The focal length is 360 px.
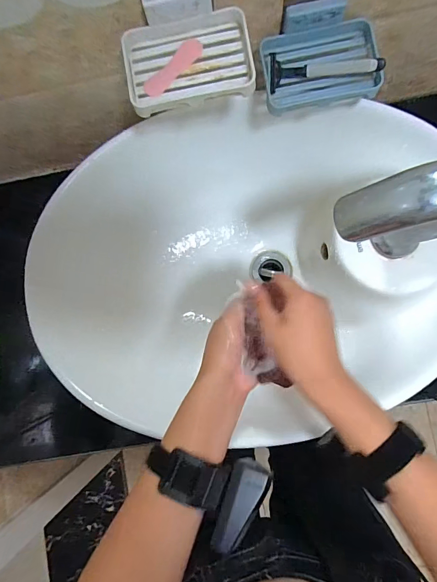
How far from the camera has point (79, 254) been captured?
46.9cm

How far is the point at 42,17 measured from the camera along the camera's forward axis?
1.123 feet

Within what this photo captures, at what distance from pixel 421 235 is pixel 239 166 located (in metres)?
0.258

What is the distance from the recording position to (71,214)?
0.456 metres

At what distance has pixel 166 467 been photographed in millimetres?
295

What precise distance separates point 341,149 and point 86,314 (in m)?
0.406

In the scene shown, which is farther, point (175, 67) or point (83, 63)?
point (83, 63)

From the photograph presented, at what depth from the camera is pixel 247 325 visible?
0.346 m

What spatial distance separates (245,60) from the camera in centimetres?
36.8

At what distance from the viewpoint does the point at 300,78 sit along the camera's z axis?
40.7 cm

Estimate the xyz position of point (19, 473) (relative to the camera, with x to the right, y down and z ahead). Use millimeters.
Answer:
(-397, 365, 723)

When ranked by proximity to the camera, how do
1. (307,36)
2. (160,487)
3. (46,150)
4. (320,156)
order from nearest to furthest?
(160,487) → (307,36) → (320,156) → (46,150)

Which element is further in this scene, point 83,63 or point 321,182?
point 321,182

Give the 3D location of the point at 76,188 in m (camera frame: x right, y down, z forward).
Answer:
(-0.176, -0.127, 0.450)

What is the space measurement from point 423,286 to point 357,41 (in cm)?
28.9

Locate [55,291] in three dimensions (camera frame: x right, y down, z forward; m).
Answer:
(-0.206, 0.001, 0.457)

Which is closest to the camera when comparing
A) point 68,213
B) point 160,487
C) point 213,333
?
point 160,487

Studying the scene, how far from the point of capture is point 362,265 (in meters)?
0.431

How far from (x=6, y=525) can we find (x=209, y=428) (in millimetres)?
611

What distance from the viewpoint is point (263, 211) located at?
0.550 metres

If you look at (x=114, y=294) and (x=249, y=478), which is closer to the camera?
(x=249, y=478)

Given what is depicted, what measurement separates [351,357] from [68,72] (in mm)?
484

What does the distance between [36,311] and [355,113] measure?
0.473m
